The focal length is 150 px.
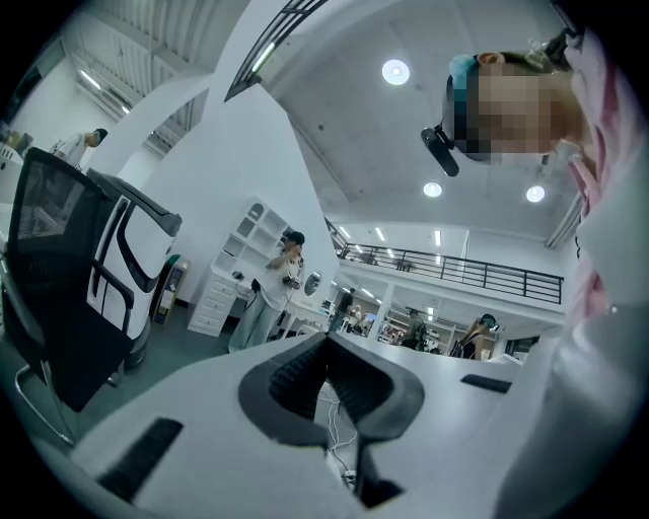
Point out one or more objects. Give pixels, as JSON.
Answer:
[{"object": "black office chair", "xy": [70, 294]}]

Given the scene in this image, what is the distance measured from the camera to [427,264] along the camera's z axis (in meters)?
4.591

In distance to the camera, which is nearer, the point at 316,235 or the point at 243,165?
the point at 243,165

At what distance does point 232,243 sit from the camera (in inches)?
74.32

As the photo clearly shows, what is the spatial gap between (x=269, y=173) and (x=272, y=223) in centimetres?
83.2

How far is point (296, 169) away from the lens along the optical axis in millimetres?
2553

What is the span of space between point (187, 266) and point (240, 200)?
118.8 centimetres

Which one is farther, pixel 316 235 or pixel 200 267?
pixel 316 235

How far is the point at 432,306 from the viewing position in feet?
15.786

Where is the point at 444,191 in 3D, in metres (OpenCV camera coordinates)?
(4.185, -2.319, 4.232)

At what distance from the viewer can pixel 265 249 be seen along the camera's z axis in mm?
2279

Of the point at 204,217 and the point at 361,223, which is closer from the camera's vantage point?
the point at 204,217

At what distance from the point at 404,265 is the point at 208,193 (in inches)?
225.33

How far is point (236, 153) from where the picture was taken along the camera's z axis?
179.2 cm

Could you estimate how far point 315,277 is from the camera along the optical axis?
10.946 feet

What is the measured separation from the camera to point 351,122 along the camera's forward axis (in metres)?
3.934

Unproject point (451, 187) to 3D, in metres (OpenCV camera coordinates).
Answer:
(4.297, -2.386, 3.971)

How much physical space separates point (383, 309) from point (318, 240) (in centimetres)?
291.3
